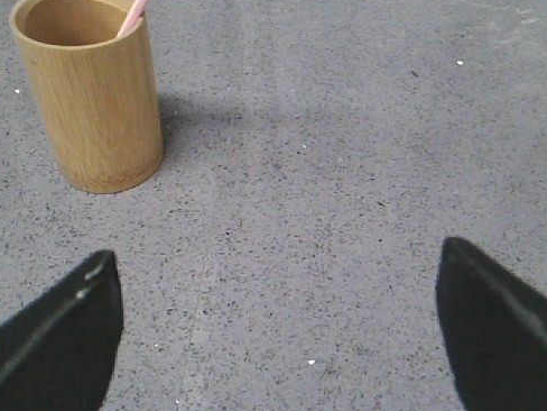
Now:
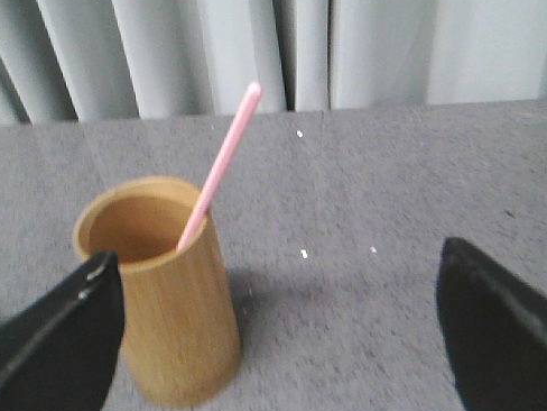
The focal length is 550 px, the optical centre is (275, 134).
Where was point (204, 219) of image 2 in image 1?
[140, 18]
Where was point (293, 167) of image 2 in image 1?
[225, 16]
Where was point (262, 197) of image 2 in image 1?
[194, 38]
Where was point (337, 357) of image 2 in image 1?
[248, 167]
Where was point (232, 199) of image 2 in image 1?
[164, 36]
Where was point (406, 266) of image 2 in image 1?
[318, 105]
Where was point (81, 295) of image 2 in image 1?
on the gripper
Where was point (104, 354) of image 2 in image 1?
on the gripper
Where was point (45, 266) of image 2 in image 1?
out of view
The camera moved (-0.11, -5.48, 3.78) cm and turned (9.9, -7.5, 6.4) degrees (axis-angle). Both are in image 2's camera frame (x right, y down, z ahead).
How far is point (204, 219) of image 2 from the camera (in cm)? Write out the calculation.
Match in image 1: (140, 18)
Lens distortion: small
Corrected for the turn = (140, 18) rotated by (-9.9, 7.5, -6.4) degrees = (210, 127)
Parallax in y = 127 - 219 = -92 px
Pixels from centre = 127 - 134 = -7 px
Depth = (focal length * move down - pixels from centre * move ahead) / parallax = (550 * (-5.48) - (-7) * 3.78) / (-92) = (-3014 - (-26.46)) / (-92) = -2987.54 / (-92) = 32.5 cm
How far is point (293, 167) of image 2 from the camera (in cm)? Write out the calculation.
Match in image 1: (225, 16)
Lens distortion: small
Corrected for the turn = (225, 16) rotated by (-9.9, 7.5, -6.4) degrees = (290, 115)
Parallax in y = 115 - 167 = -52 px
Pixels from centre = 115 - 134 = -19 px
Depth = (focal length * move down - pixels from centre * move ahead) / parallax = (550 * (-5.48) - (-19) * 3.78) / (-52) = (-3014 - (-71.82)) / (-52) = -2942.18 / (-52) = 56.6 cm
